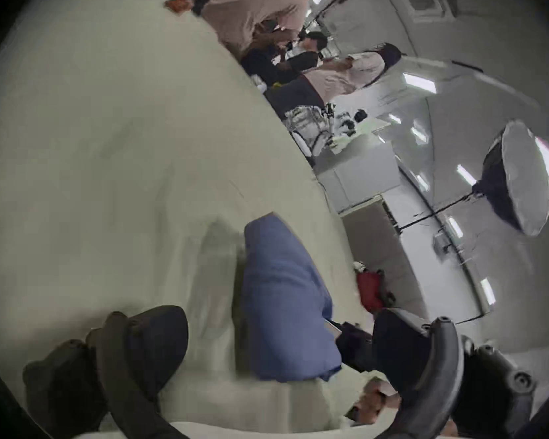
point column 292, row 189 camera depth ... 0.50 metres.
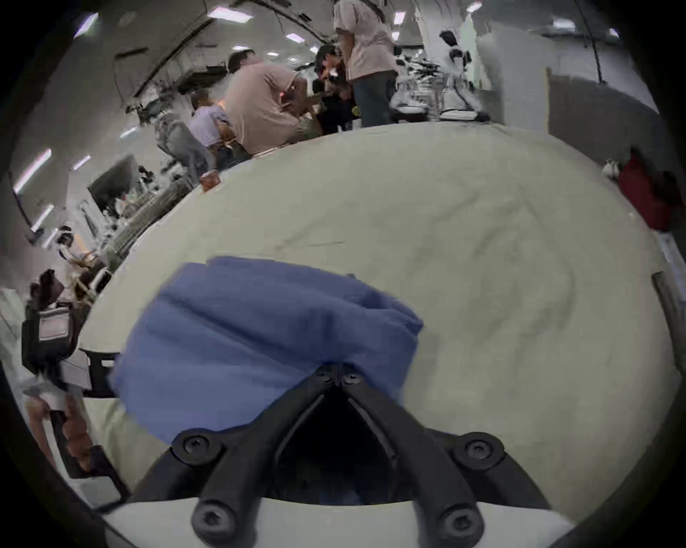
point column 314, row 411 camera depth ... 0.07 metres.
